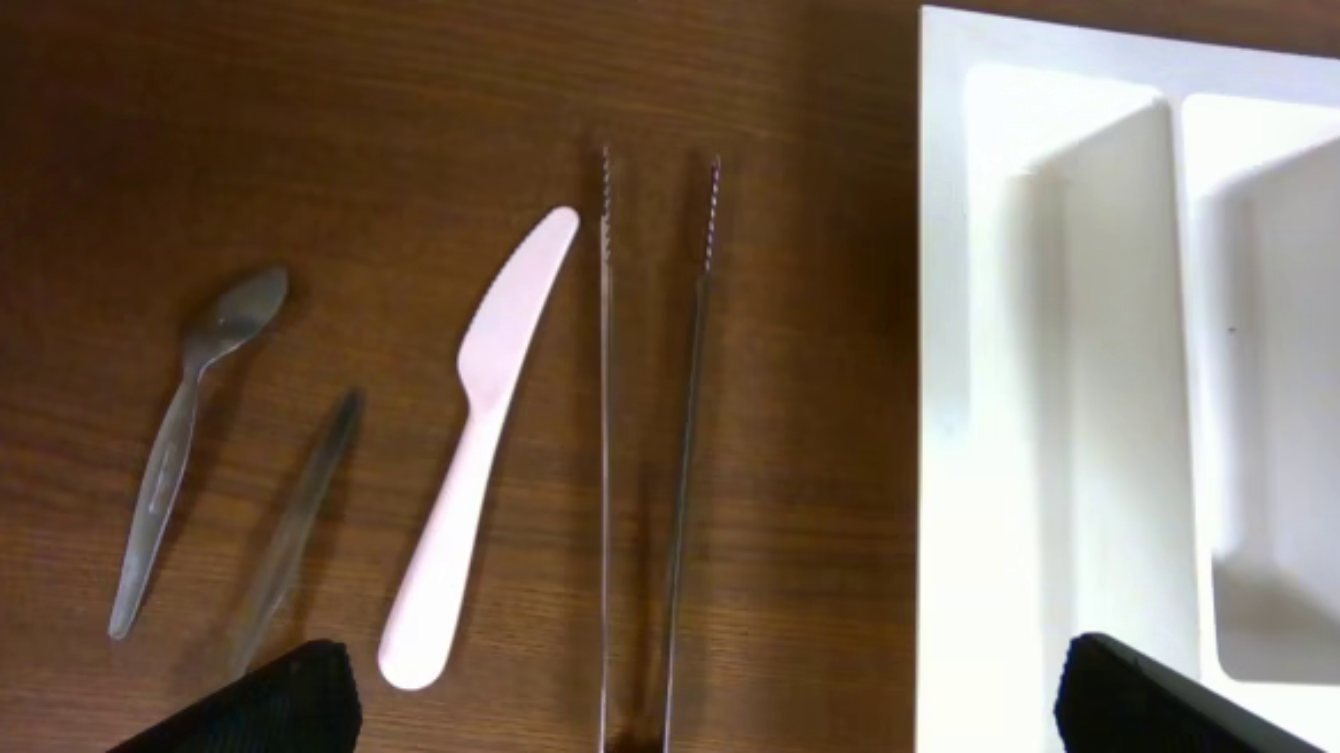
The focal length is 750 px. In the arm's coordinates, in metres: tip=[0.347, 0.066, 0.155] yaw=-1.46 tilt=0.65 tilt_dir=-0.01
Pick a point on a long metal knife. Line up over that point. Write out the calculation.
Long metal knife: at (276, 575)
Where the gripper would land: (664, 602)
Offset right in the picture ≈ -0.127 m
Offset up in the picture ≈ 0.008 m
Picture right, in the arm's axes = (cos(yaw), sin(yaw)) = (cos(-1.46), sin(-1.46)) = (0.111, -0.994)
Picture up, in the arm's axes = (-sin(yaw), cos(yaw)) = (0.994, 0.111)
Move = offset right × picture right + offset up × picture up = -0.127 × (0.111, -0.994) + 0.008 × (0.994, 0.111) = (-0.006, 0.127) m
New position = tip + move = (0.347, 0.066) + (-0.006, 0.127) = (0.341, 0.193) m
Length of the move = √((-0.006)² + 0.127²) = 0.127 m
Lined up before the move (within 0.02 m)? 0.127 ≥ 0.02, so no
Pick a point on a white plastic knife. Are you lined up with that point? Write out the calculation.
White plastic knife: at (499, 334)
Where the gripper would land: (664, 602)
Offset right in the picture ≈ -0.060 m
Offset up in the picture ≈ 0.091 m
Picture right, in the arm's axes = (cos(yaw), sin(yaw)) = (cos(-1.46), sin(-1.46)) = (0.111, -0.994)
Picture up, in the arm's axes = (-sin(yaw), cos(yaw)) = (0.994, 0.111)
Move = offset right × picture right + offset up × picture up = -0.060 × (0.111, -0.994) + 0.091 × (0.994, 0.111) = (0.084, 0.070) m
New position = tip + move = (0.347, 0.066) + (0.084, 0.070) = (0.431, 0.136) m
Length of the move = √(0.084² + 0.070²) = 0.109 m
Lined up (within 0.02 m)? 0.109 ≥ 0.02, so no
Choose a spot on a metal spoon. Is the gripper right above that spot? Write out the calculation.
Metal spoon: at (248, 301)
Where the gripper would land: (664, 602)
Offset right in the picture ≈ -0.147 m
Offset up in the picture ≈ 0.100 m
Picture right, in the arm's axes = (cos(yaw), sin(yaw)) = (cos(-1.46), sin(-1.46)) = (0.111, -0.994)
Picture up, in the arm's axes = (-sin(yaw), cos(yaw)) = (0.994, 0.111)
Move = offset right × picture right + offset up × picture up = -0.147 × (0.111, -0.994) + 0.100 × (0.994, 0.111) = (0.083, 0.157) m
New position = tip + move = (0.347, 0.066) + (0.083, 0.157) = (0.430, 0.223) m
Length of the move = √(0.083² + 0.157²) = 0.178 m
Lined up (within 0.02 m)? 0.178 ≥ 0.02, so no
